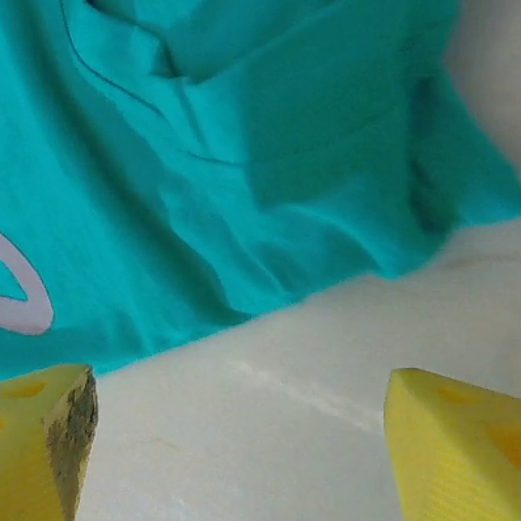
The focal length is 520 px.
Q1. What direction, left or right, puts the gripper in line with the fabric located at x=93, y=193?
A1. left

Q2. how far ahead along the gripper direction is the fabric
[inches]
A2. 2.4 inches

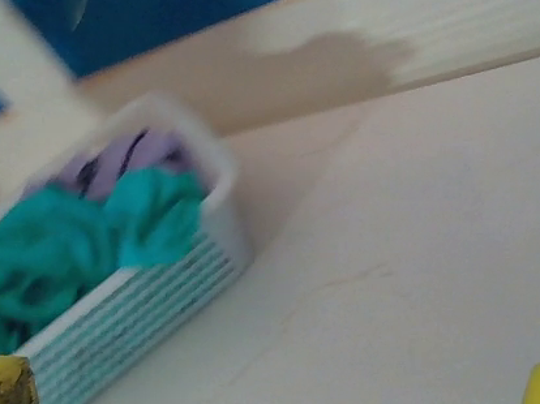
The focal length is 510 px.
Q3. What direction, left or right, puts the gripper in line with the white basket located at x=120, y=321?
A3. left

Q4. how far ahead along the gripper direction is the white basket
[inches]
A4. 9.1 inches

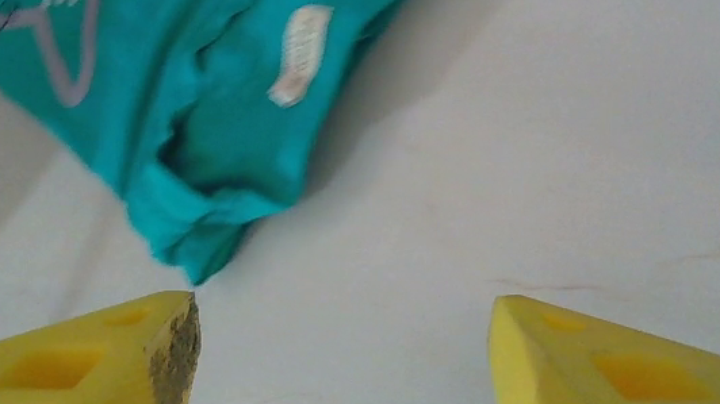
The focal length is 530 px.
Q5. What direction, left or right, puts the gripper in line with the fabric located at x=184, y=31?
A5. left

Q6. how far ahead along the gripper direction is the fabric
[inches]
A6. 7.3 inches

